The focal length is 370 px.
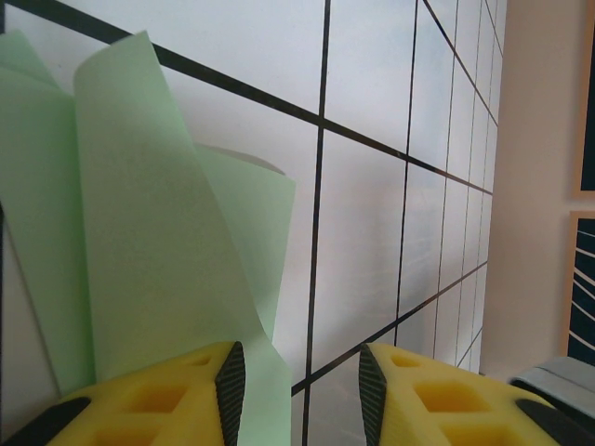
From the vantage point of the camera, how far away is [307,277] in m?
0.14

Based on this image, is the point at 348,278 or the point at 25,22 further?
the point at 348,278

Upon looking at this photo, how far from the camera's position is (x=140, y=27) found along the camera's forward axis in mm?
77

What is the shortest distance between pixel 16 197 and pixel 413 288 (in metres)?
0.23

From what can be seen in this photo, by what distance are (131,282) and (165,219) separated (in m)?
0.01

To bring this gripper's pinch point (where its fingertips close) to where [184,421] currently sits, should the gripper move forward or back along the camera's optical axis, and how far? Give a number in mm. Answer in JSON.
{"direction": "back", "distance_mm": 36}

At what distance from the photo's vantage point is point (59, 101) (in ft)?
0.21

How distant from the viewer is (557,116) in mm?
555

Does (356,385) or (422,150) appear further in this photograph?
(422,150)

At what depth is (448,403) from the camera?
0.07 metres

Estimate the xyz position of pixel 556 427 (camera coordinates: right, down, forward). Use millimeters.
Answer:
(40, 31, 55)

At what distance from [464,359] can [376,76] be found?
0.39 meters

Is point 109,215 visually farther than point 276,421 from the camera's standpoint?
No

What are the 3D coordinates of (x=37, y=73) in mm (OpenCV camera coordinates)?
(-44, -26, 62)

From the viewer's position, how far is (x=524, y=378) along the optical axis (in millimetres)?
114

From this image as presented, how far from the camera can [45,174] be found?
0.06 m

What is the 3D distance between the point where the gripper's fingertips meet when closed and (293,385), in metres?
0.05

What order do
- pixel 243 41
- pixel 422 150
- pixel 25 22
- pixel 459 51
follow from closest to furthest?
pixel 25 22 < pixel 243 41 < pixel 422 150 < pixel 459 51

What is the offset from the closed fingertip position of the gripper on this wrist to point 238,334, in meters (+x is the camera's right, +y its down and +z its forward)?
(-0.018, -0.003, 0.010)

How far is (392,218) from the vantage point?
0.21 meters

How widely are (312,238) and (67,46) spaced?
9.5cm

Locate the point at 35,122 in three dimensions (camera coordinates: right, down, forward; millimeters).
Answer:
(-45, -18, 63)

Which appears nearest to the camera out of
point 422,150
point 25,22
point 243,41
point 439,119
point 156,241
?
point 25,22

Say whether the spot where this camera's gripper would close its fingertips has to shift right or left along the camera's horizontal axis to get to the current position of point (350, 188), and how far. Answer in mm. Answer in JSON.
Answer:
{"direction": "right", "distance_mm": 22}

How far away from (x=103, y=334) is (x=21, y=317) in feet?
0.05

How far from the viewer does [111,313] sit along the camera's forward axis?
0.244ft

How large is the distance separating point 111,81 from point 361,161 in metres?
0.12
